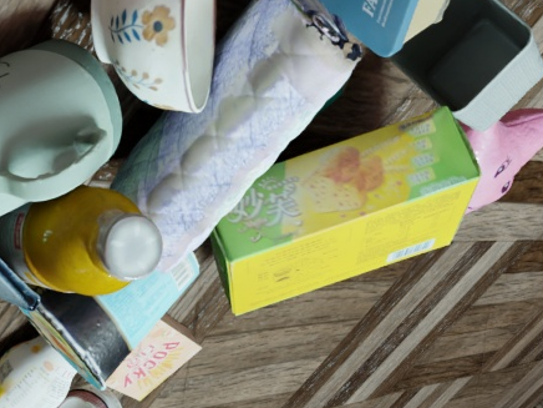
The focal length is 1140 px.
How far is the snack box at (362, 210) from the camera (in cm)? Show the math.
Opposite edges: (215, 256), (478, 166)
True span ≈ 23.3 cm
Span in pixels = √((478 - 215)² + (256 - 166)²) = 278 px
Depth = focal length × true span / span in pixels = 1140 × 23.3 / 278 = 95.5 cm
